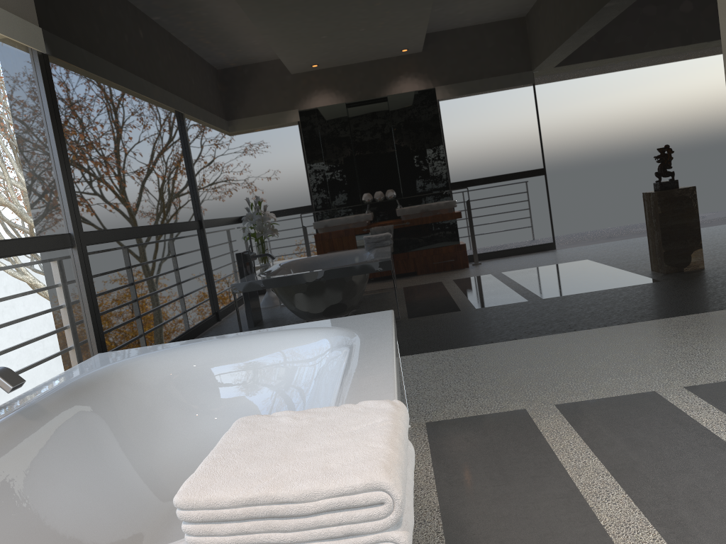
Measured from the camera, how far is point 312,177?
12.6 ft

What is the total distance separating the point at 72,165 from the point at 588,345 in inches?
129

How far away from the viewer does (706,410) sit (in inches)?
93.7

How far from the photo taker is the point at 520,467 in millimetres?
2150

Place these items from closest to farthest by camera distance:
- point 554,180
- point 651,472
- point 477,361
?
point 651,472 < point 477,361 < point 554,180

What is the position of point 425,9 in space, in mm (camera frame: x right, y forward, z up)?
(366, 3713, 1514)

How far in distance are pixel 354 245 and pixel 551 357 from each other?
1.32 metres

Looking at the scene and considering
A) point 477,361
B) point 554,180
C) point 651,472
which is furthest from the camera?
point 554,180

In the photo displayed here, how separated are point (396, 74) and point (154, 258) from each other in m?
1.87

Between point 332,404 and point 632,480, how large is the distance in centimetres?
102

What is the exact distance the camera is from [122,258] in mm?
3944

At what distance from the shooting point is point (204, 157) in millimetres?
3855

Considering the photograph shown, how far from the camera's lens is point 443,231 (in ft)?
12.6

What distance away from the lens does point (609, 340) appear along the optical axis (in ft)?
11.7

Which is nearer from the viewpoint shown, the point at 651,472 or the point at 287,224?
the point at 651,472

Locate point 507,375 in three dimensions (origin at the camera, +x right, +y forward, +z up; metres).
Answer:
(0.74, 3.21, -0.56)

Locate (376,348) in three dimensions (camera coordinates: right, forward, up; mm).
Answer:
(42, 2033, -269)

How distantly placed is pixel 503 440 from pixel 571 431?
0.84 ft

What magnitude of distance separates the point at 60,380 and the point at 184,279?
164 cm

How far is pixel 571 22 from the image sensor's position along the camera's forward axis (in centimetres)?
369

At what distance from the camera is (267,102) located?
381 cm

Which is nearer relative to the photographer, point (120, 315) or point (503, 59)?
point (503, 59)
